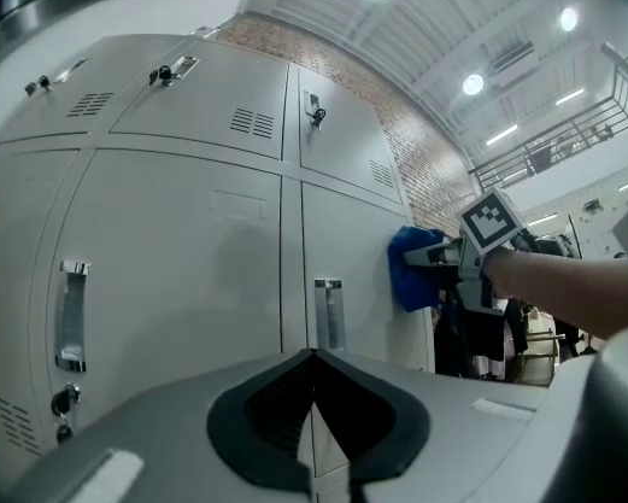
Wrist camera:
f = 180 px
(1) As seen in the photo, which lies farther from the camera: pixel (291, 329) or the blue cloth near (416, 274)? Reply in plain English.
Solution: Between pixel (291, 329) and the blue cloth near (416, 274), the one lying at greater depth is the blue cloth near (416, 274).
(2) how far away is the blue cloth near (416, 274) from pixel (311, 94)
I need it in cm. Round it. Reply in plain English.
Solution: The straight-line distance between pixel (311, 94) and the blue cloth near (416, 274) is 47 centimeters.
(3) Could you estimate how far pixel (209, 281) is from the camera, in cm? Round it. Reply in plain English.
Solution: Pixel (209, 281) sits 17 centimeters from the camera.
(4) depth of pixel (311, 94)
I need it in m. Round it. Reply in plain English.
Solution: The distance between the lens and pixel (311, 94) is 0.38 meters.
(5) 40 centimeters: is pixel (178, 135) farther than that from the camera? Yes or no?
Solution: no
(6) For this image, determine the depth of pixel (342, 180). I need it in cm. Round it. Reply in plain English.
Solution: Pixel (342, 180) has a depth from the camera of 32 centimeters.
